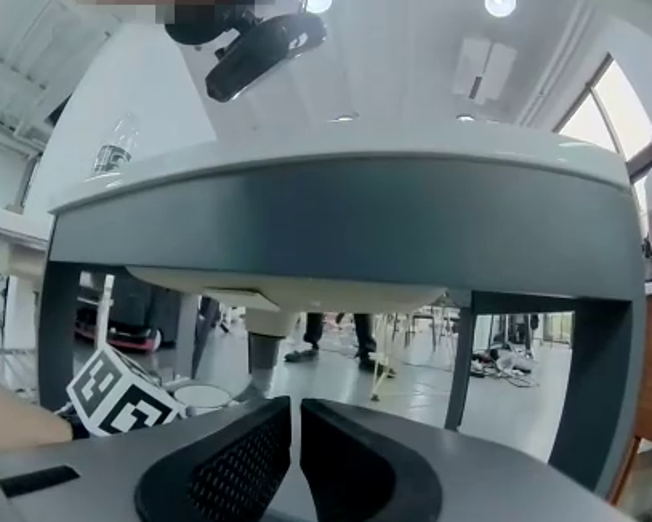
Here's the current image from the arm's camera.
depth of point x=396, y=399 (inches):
39.2
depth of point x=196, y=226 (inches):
6.5
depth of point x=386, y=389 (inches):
43.9
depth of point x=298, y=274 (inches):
5.6
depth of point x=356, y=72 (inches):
189.9
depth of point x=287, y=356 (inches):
60.1
